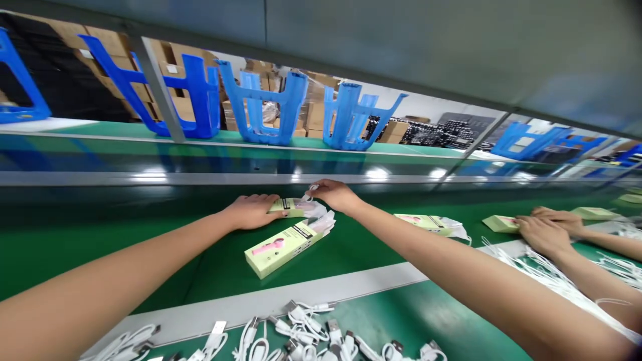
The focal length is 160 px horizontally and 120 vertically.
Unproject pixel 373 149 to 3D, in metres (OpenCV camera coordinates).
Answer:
(0.554, -0.402, 1.523)

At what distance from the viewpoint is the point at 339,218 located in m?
0.403

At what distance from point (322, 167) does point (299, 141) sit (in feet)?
0.994

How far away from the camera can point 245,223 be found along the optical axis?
28.5 centimetres

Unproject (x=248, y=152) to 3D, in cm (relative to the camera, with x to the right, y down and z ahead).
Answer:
(-42.2, -22.9, 97.5)

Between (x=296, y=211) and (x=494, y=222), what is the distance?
0.603 metres

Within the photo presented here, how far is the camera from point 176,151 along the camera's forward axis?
83.0cm

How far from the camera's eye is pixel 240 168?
1.055 meters

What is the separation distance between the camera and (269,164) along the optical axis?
3.611 ft

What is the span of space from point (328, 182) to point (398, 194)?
153.3cm

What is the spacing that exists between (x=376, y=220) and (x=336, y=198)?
88 millimetres

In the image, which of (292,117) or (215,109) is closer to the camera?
(292,117)

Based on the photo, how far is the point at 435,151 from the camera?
1.517m

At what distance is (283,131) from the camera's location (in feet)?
2.849

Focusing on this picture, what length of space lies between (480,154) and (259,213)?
2180mm

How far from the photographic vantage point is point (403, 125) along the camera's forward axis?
459.6cm

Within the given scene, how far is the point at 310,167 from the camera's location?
1212 millimetres

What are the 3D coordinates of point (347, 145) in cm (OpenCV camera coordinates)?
(20.9, -31.0, 105.3)

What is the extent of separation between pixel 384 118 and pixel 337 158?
415mm
